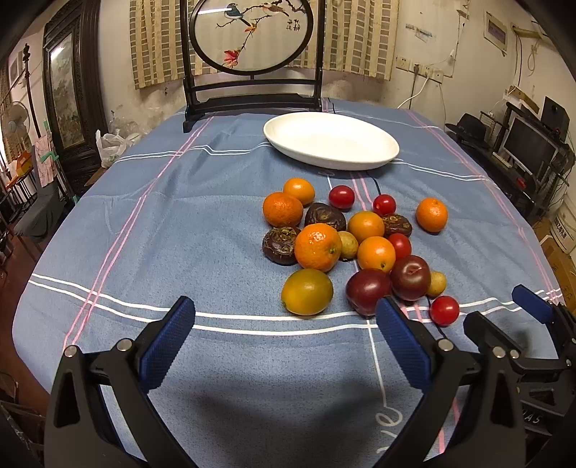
the spot at column 242, row 147 distance to camera (cm) = 38.5
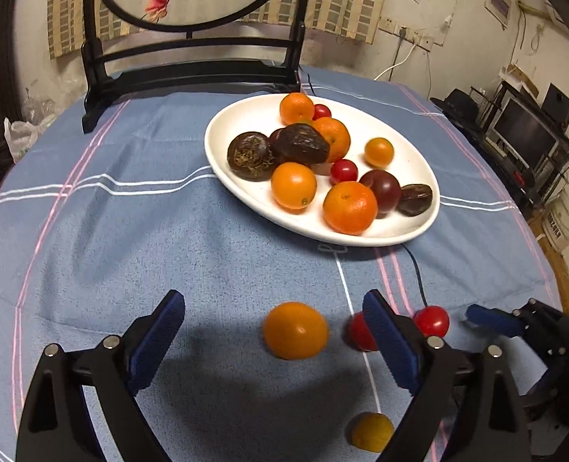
the spot at column 148, row 303 distance to camera (cm) = 13.7
